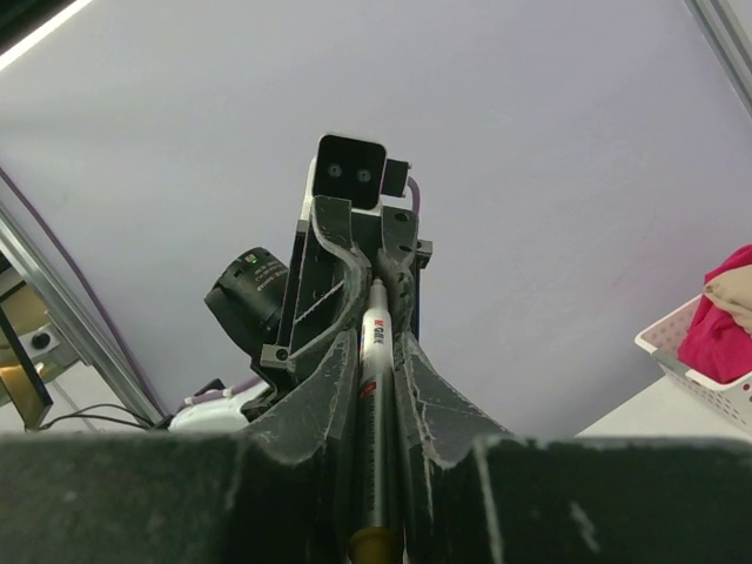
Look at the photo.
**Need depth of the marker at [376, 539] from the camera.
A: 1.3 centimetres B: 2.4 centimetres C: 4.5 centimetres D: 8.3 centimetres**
D

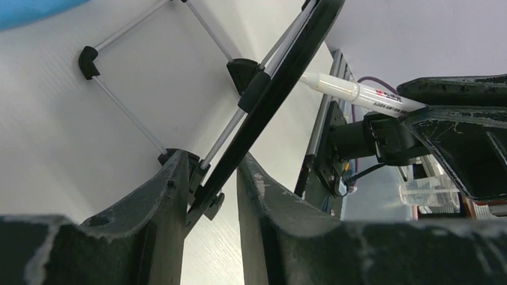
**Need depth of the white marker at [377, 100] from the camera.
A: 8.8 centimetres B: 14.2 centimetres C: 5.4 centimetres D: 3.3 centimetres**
B

